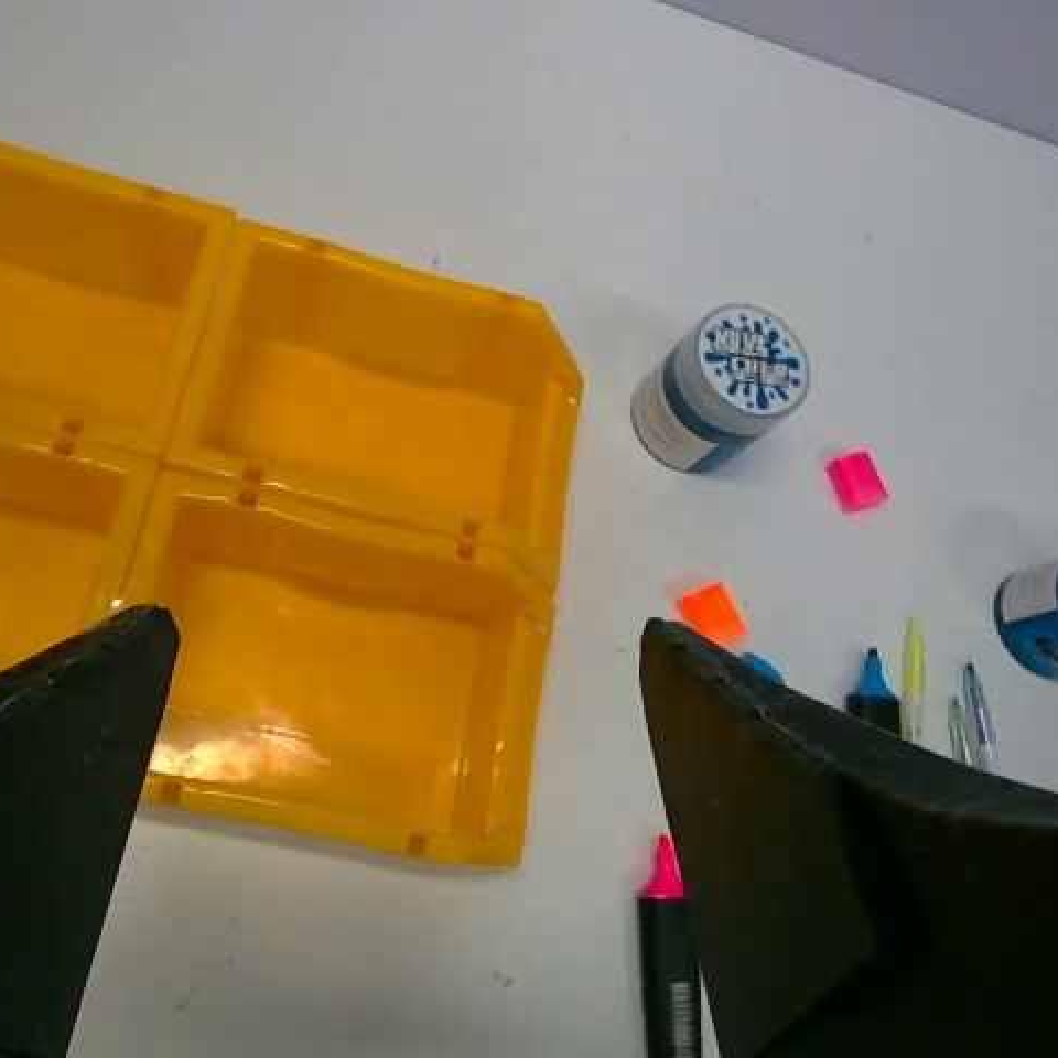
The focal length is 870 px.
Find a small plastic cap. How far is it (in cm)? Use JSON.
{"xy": [860, 486], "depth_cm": 48.5}
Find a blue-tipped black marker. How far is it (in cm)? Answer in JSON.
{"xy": [873, 704], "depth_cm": 43.7}
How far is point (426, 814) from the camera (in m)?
0.387
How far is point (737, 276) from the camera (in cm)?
52.4
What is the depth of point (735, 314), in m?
0.425
